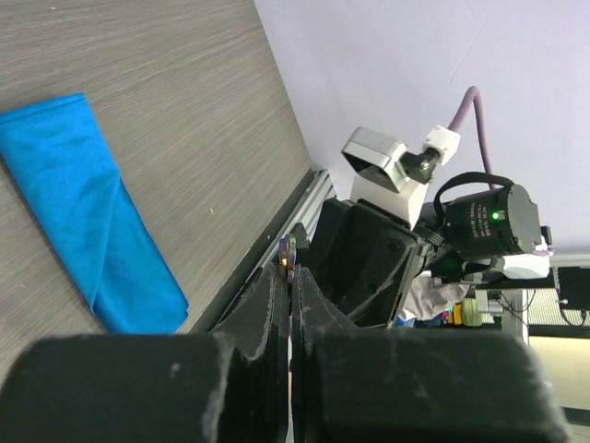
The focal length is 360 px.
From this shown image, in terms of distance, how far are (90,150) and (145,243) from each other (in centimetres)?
10.9

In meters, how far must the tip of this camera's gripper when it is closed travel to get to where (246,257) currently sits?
0.45

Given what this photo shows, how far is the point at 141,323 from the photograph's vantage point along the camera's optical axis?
14.63 inches

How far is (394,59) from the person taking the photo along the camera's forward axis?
0.68 metres

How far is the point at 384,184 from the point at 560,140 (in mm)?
590

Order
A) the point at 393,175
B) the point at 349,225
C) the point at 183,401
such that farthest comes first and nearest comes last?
1. the point at 349,225
2. the point at 393,175
3. the point at 183,401

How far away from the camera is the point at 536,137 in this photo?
0.67 metres

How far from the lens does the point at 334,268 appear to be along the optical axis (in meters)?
0.29

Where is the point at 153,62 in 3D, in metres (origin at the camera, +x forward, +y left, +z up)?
(0.453, 0.180, 0.203)

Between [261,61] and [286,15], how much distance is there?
0.11m

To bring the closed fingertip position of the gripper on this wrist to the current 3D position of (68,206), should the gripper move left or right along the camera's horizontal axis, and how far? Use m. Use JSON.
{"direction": "left", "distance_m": 0.202}

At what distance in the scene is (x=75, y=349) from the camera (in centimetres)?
3.2

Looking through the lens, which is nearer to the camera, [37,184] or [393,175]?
[393,175]

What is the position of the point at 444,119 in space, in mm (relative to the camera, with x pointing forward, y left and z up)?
(713, -295, 206)

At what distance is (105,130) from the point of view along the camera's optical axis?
0.39 metres

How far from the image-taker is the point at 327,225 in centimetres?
28.5

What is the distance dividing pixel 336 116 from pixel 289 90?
0.12m

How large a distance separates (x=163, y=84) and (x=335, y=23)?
381 millimetres

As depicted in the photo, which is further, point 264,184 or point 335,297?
point 264,184

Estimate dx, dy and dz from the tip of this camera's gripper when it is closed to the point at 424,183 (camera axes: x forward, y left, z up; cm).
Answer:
(10.5, -9.4, 4.7)

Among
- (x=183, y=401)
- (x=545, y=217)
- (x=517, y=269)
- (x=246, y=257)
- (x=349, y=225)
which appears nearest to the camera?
(x=183, y=401)

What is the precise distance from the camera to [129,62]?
421mm

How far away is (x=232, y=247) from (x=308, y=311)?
1.560ft

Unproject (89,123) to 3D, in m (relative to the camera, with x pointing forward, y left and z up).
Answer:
(0.338, 0.194, 0.094)

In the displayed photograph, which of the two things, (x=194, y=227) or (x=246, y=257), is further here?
(x=246, y=257)

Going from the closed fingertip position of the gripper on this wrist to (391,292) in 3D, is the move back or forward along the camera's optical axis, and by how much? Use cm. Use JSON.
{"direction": "forward", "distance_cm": 11.9}

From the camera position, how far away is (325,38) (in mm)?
699
